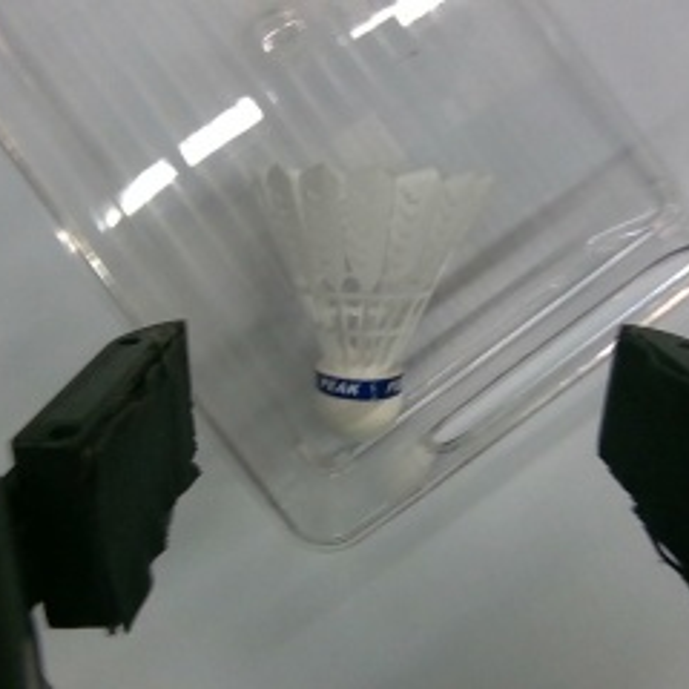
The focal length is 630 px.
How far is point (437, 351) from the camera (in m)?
0.205
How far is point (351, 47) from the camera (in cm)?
20.4
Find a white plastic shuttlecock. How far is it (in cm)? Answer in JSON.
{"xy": [368, 222], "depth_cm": 16.5}
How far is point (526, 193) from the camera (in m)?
0.205
